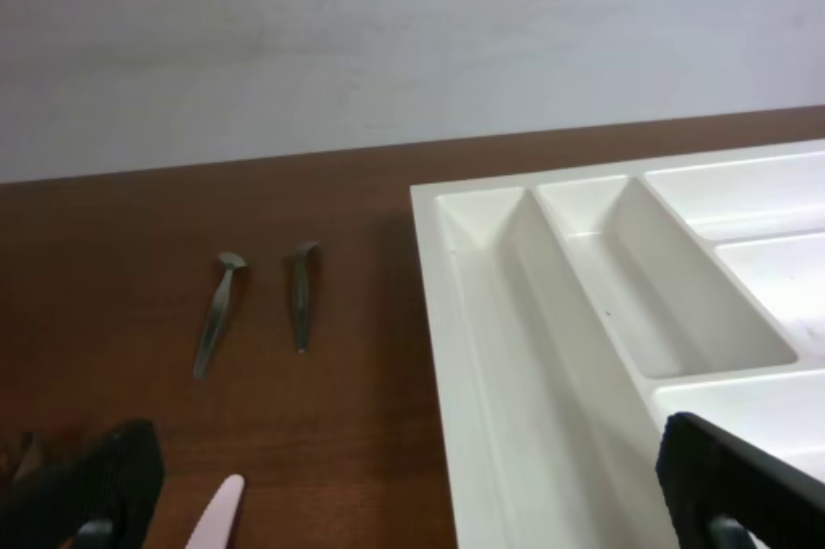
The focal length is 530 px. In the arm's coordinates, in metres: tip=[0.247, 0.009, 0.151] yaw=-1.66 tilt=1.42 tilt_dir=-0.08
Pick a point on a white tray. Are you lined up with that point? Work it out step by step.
White tray: pixel (702, 283)
Where the gripper would land if it went straight down: below the image
Gap right in the image ≈ 0.166 m
Gap up in the image ≈ 0.197 m
Image right, in the arm's axes = (cos(yaw), sin(yaw)) = (cos(-1.66), sin(-1.66)) = (-0.089, -0.996)
Image up, in the arm's axes = (-sin(yaw), cos(yaw)) = (0.996, -0.089)
Move = gap right · image right + gap up · image up = 0.166 · (-0.089, -0.996) + 0.197 · (0.996, -0.089) = (0.181, -0.183) m
Goal = tip + move = (0.247, 0.009) + (0.181, -0.183) = (0.428, -0.174) m
Length of the move = √(0.181² + (-0.183)²) = 0.257 m
Lined up (within 0.02 m)? 0.257 ≥ 0.02, so no
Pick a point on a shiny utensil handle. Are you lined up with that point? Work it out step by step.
Shiny utensil handle: pixel (220, 306)
Where the gripper would land if it went straight down: below the image
Gap right in the image ≈ -0.159 m
Gap up in the image ≈ 0.245 m
Image right, in the arm's axes = (cos(yaw), sin(yaw)) = (cos(-1.66), sin(-1.66)) = (-0.089, -0.996)
Image up, in the arm's axes = (-sin(yaw), cos(yaw)) = (0.996, -0.089)
Move = gap right · image right + gap up · image up = -0.159 · (-0.089, -0.996) + 0.245 · (0.996, -0.089) = (0.258, 0.137) m
Goal = tip + move = (0.247, 0.009) + (0.258, 0.137) = (0.505, 0.146) m
Length of the move = √(0.258² + 0.137²) = 0.292 m
Lined up (within 0.02 m)? 0.292 ≥ 0.02, so no
